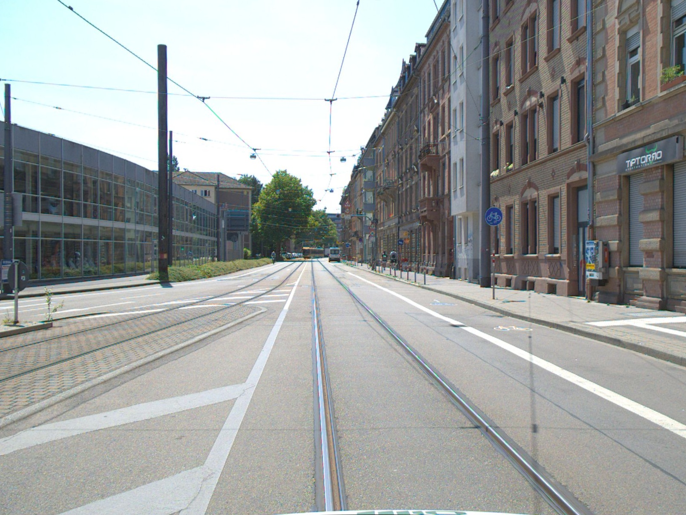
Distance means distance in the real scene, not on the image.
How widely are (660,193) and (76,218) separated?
31190 millimetres

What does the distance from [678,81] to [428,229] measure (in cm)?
3436

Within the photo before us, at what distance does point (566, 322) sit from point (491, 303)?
6.09 m

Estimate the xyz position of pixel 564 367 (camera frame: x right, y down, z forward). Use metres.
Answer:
(3.03, 1.43, 9.36)

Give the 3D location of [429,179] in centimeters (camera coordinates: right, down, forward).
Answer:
(601, -518, 4778)

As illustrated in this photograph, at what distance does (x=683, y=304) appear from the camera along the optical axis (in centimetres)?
1542

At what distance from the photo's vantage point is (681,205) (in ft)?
51.7

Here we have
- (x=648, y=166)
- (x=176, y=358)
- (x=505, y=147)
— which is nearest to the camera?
(x=176, y=358)

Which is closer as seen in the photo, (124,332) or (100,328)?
(124,332)

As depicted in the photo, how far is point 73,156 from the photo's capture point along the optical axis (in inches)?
1499

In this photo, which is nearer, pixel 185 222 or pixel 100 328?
pixel 100 328

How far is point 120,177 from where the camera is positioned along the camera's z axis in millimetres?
44326

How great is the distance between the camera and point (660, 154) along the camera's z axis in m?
15.7

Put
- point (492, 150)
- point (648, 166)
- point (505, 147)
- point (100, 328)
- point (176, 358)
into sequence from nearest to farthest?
point (176, 358)
point (100, 328)
point (648, 166)
point (505, 147)
point (492, 150)

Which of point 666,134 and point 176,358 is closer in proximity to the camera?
point 176,358

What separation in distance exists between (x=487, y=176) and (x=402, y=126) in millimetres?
33892

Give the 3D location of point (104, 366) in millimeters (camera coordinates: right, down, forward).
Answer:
(-3190, 1387, 9443)

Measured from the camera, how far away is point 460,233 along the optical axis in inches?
1536

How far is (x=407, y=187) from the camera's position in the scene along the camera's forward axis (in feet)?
195

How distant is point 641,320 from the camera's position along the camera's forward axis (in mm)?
13962

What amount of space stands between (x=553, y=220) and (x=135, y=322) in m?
14.9

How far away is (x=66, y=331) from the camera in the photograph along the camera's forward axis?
1399cm

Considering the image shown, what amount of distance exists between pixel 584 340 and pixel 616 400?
4994mm
